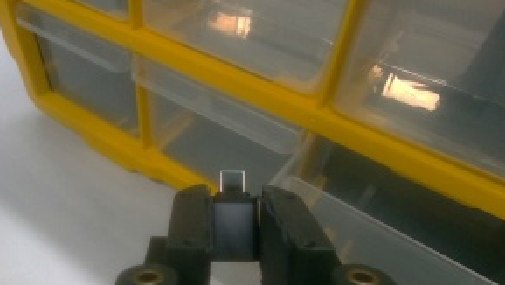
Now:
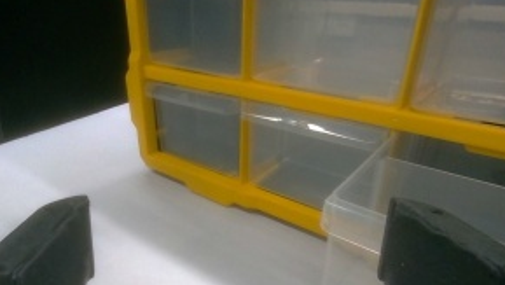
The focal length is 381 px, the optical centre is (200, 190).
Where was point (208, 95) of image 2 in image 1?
[93, 38]
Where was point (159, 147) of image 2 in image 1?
[51, 85]
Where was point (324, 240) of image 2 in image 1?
hidden
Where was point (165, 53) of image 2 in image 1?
out of view
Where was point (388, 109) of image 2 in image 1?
[306, 104]
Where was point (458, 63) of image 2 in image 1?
[397, 64]
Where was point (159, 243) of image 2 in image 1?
[42, 227]
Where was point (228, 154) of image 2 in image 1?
[127, 111]
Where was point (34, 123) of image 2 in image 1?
out of view
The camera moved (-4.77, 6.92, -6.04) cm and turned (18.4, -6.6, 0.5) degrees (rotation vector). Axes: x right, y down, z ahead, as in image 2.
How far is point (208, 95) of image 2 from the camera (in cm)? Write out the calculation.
In image 1: (93, 38)
Lens distortion: small
Without the rotation = (93, 38) rotated by (-18.4, 6.6, -0.5) degrees = (144, 170)
Parallax in y = 170 - 95 = 75 px
Pixels from centre = 170 - 190 = -20 px
Depth = (focal length · move down - pixels from centre · move ahead) / parallax = (381 · 6.92 - (-20) · (-6.04)) / 75 = (2636.52 - 120.8) / 75 = 2515.72 / 75 = 33.5 cm
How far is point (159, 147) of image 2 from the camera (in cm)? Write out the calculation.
In image 1: (51, 85)
Lens distortion: small
Without the rotation = (51, 85) rotated by (-18.4, 6.6, -0.5) degrees = (104, 213)
Parallax in y = 213 - 147 = 66 px
Pixels from centre = 213 - 190 = 23 px
Depth = (focal length · move down - pixels from centre · move ahead) / parallax = (381 · 6.92 - 23 · (-6.04)) / 66 = (2636.52 - (-138.92)) / 66 = 2775.44 / 66 = 42.1 cm
